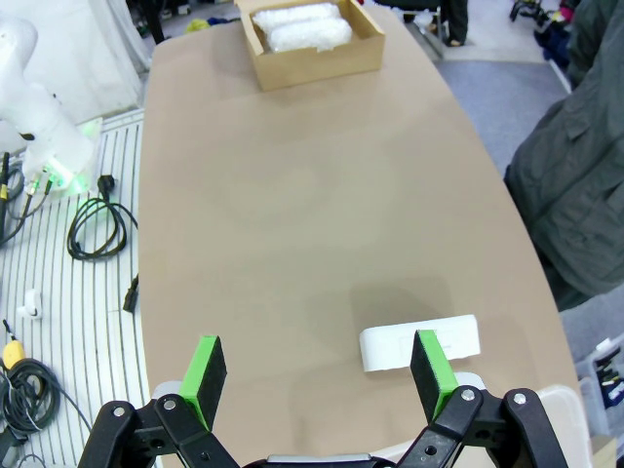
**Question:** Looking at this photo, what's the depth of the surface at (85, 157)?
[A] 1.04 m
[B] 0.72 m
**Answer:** [B] 0.72 m

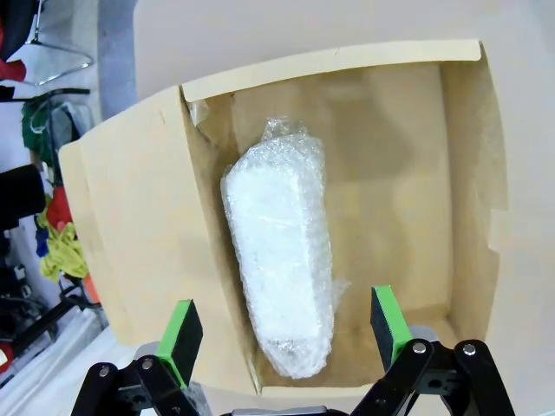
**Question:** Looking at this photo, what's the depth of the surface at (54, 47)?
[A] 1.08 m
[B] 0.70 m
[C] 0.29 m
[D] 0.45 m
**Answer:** [A] 1.08 m

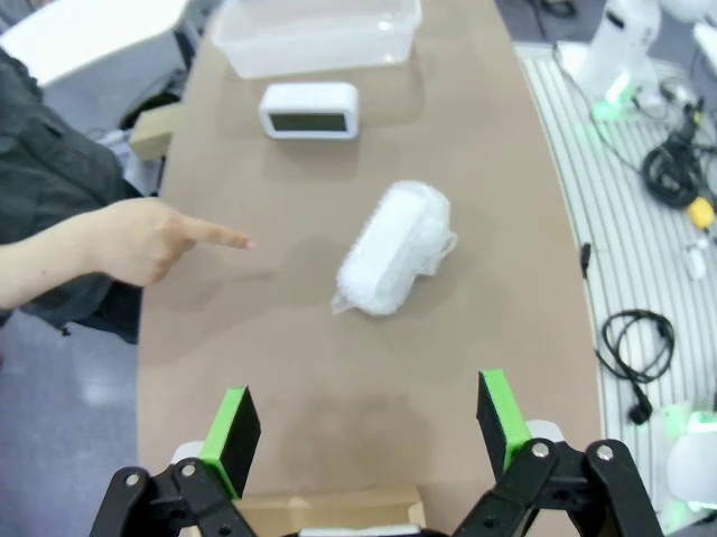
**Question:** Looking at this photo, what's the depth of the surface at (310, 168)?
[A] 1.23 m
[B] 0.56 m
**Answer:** [B] 0.56 m

